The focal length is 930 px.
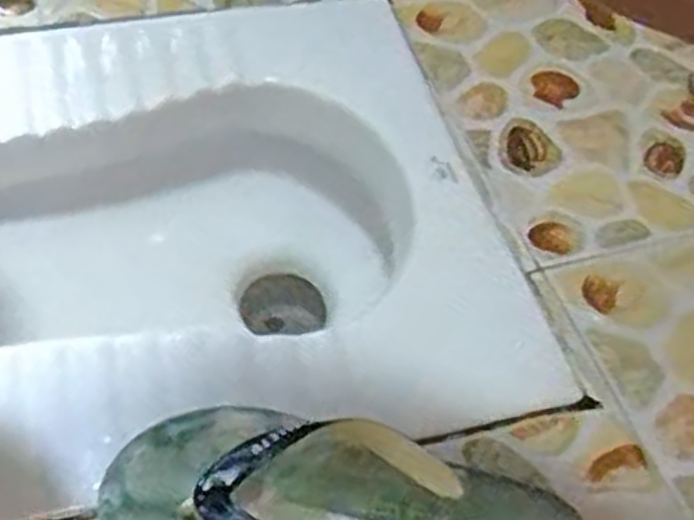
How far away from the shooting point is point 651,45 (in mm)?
816

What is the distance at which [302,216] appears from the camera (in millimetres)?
851

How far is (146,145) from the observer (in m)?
0.70

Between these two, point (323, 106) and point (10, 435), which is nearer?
point (10, 435)

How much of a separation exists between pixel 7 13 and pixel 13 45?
0.04m

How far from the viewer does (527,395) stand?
0.61 meters

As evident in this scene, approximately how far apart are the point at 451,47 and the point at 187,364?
0.38 metres

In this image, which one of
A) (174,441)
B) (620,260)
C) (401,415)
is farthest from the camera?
(620,260)

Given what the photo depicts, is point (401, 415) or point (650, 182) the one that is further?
point (650, 182)

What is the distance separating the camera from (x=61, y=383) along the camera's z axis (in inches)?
22.27

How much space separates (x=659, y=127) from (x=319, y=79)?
0.924 ft

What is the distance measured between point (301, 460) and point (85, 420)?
0.13 meters

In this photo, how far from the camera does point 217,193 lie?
2.872 ft

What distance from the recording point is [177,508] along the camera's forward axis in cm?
51.6

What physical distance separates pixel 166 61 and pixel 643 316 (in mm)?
411

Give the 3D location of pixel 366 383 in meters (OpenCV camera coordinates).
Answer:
(0.011, 0.078, 0.604)

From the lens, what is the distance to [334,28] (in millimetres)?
812

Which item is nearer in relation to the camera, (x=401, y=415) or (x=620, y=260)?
(x=401, y=415)

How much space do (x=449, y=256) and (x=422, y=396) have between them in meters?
0.12

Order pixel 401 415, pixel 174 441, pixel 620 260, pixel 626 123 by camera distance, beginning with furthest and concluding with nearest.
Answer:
pixel 626 123
pixel 620 260
pixel 401 415
pixel 174 441

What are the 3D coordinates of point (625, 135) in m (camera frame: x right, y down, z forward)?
(0.222, -0.101, 0.766)

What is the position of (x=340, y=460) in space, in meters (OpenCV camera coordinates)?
(-0.005, 0.117, 0.553)

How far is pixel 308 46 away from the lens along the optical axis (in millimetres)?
788
